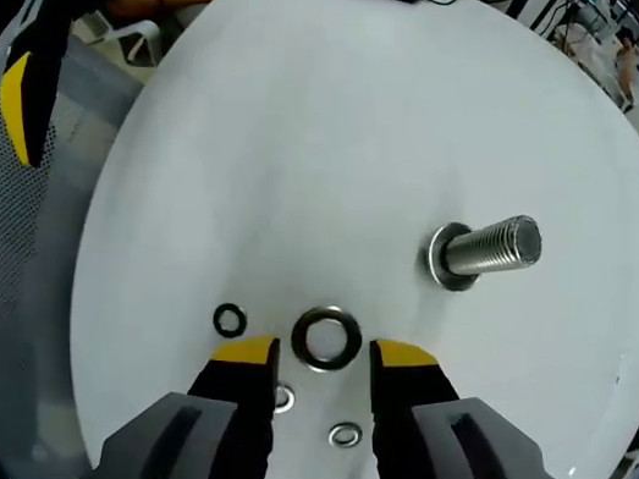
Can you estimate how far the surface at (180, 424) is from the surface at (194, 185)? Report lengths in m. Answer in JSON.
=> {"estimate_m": 0.129}
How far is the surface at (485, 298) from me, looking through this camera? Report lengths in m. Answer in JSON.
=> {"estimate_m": 0.131}
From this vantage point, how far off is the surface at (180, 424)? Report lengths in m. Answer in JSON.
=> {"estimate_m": 0.047}
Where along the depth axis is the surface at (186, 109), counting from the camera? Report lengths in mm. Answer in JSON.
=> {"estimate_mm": 149}
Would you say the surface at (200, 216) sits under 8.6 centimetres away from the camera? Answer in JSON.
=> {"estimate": false}
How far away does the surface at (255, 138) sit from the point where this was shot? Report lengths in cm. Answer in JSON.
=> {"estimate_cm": 14.5}
